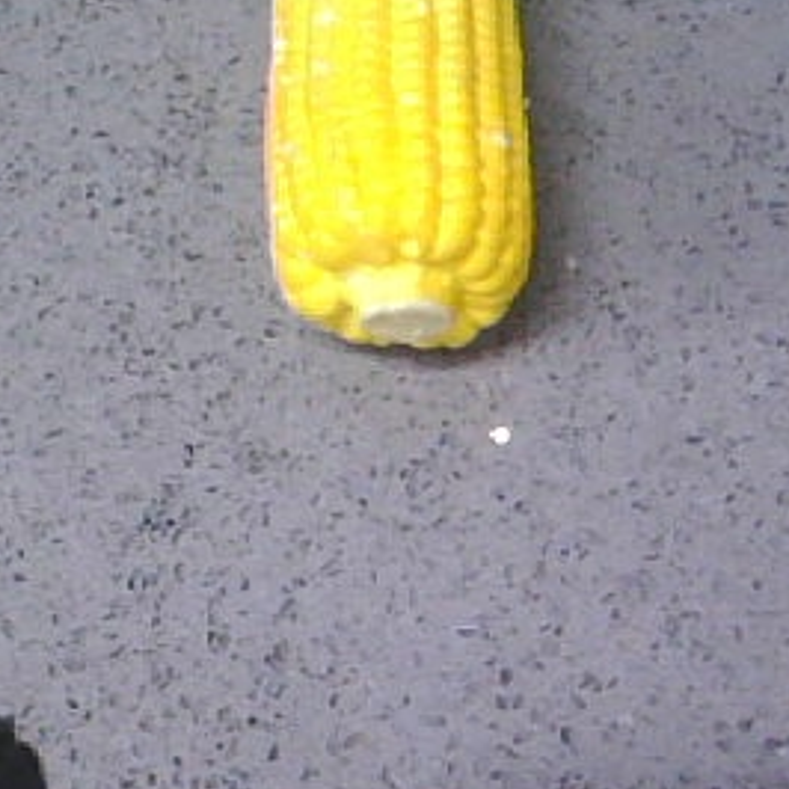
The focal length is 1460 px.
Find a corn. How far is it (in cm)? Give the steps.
Position in the image: (395, 78)
Edge pixels: (274, 41), (517, 41)
Span in the image = 517 - 274 = 243 px
True span: about 4.8 cm
Depth = focal length * true span / span in the image = 1460 * 4.8 / 243 = 28.8 cm
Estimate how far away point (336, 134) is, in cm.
26.8
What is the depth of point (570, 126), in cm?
32.1
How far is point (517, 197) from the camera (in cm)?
27.3
